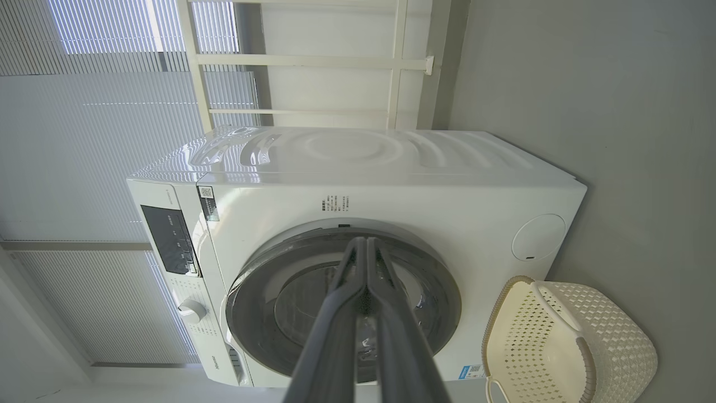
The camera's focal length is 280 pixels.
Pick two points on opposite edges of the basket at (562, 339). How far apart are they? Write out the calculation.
Physical size ≈ 27.9 cm
Endpoints: (483, 339), (649, 339)
Size in the image = 649 - 483 = 166 px
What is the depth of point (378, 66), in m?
1.057
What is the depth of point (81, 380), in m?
1.950
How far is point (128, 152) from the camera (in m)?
1.315
